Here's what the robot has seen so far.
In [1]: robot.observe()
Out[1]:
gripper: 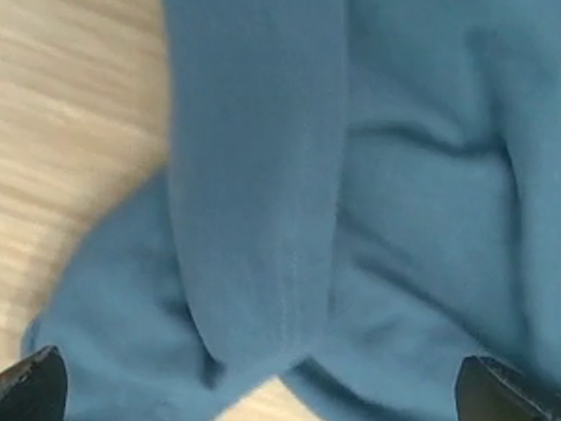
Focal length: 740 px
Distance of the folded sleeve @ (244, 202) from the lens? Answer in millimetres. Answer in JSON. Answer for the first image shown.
{"value_mm": 241}
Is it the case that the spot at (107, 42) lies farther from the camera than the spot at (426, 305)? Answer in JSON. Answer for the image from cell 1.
{"value": false}
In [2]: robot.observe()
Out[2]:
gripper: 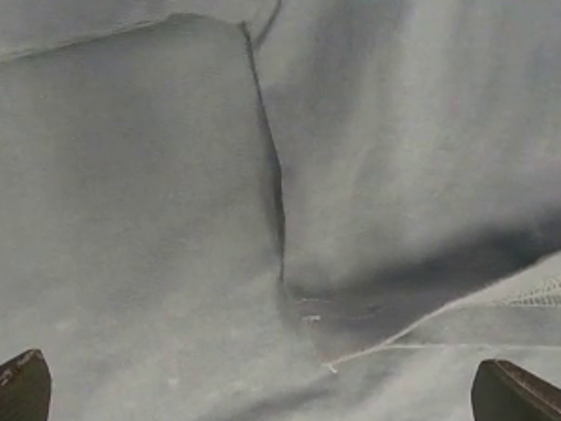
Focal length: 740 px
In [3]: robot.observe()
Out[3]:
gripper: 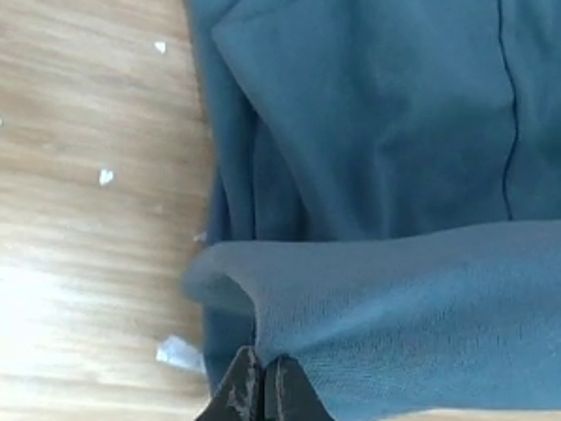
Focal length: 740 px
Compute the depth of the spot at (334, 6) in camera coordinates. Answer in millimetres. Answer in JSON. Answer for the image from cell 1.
{"value_mm": 230}
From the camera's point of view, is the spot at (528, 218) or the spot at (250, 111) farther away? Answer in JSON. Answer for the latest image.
{"value": "spot at (528, 218)"}
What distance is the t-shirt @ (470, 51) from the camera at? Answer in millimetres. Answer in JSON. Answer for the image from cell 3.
{"value_mm": 325}
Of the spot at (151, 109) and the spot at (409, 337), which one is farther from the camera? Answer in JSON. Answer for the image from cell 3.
{"value": "spot at (151, 109)"}
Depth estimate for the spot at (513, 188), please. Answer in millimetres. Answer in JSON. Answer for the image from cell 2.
{"value_mm": 217}
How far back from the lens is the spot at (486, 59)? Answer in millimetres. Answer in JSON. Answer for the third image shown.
{"value_mm": 329}
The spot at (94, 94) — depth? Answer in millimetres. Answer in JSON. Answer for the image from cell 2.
{"value_mm": 184}
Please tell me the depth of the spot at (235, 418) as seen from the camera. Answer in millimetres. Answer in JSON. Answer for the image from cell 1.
{"value_mm": 268}
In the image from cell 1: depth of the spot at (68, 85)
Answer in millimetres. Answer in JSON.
{"value_mm": 228}
